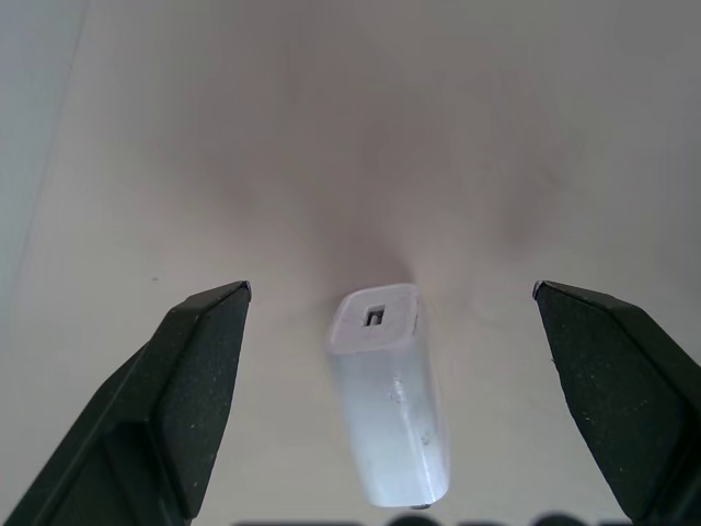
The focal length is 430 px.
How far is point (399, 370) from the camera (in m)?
0.10
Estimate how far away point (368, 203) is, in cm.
12.8
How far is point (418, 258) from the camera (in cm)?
13.0
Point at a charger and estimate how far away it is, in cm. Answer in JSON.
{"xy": [389, 396], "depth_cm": 10.1}
